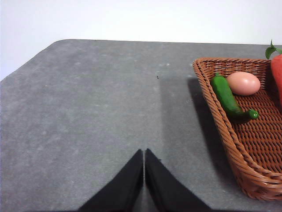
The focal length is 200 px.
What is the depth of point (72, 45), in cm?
69.1
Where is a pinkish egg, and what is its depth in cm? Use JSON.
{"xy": [243, 83], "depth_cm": 37.3}
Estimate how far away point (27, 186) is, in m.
0.236
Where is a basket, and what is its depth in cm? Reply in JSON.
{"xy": [220, 128], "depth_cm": 22.4}
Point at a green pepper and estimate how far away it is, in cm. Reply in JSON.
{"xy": [229, 99], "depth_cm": 32.3}
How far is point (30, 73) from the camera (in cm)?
49.2
